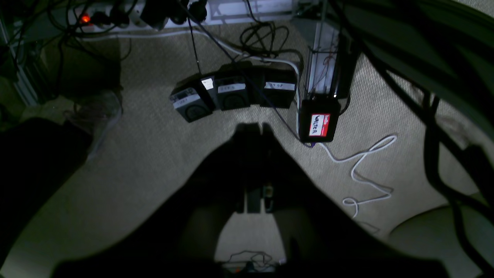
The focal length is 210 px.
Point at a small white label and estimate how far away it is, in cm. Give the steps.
Pixel: (234, 87)
Opposite edges: (217, 89), (245, 85)
Size in pixels = sqrt((245 - 217)^2 + (89 - 85)^2) = 28 px
Real size: about 8.4 cm
Depth = focal length * real size / size in pixels = 210 * 8.4 / 28 = 63.0 cm
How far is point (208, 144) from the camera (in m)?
0.809
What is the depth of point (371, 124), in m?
0.751
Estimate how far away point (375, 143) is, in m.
0.796
